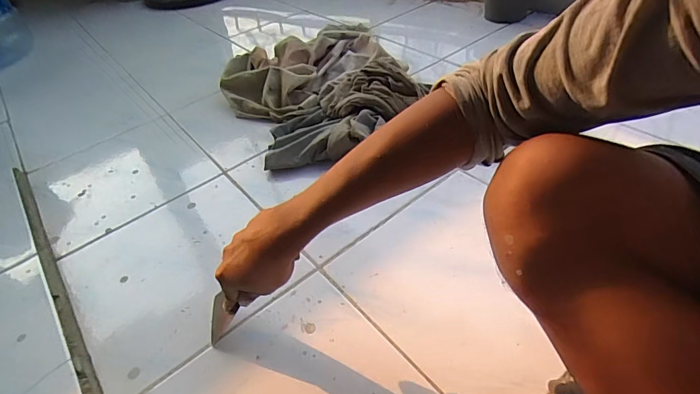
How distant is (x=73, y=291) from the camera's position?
22.59 inches

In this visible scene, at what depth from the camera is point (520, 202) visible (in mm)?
289

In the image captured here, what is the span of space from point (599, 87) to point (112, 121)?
38.25 inches

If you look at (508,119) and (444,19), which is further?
(444,19)

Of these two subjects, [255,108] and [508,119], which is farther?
[255,108]

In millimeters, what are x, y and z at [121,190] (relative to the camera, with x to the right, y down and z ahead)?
(-423, -12, 733)

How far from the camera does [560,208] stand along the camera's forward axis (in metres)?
0.278

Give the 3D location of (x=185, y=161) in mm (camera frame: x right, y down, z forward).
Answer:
(-322, -69, 776)

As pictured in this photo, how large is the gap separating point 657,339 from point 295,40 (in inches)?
35.79

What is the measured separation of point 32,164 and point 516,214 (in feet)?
3.106

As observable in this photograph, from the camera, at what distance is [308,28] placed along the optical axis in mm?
1585

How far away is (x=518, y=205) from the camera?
11.42 inches

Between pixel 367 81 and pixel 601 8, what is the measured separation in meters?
0.542

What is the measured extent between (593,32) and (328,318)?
404 mm

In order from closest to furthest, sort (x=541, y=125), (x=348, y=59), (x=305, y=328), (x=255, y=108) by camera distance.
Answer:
1. (x=541, y=125)
2. (x=305, y=328)
3. (x=255, y=108)
4. (x=348, y=59)

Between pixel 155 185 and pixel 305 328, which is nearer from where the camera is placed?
pixel 305 328

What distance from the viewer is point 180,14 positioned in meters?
1.429

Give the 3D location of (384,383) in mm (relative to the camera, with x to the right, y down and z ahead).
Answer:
(38, 207, 439)

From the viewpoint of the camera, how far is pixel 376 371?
1.476 ft

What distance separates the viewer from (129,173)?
772 millimetres

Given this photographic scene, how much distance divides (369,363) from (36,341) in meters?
0.411

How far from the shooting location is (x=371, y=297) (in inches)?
20.45

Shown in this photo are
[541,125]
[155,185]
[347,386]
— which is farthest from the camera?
[155,185]
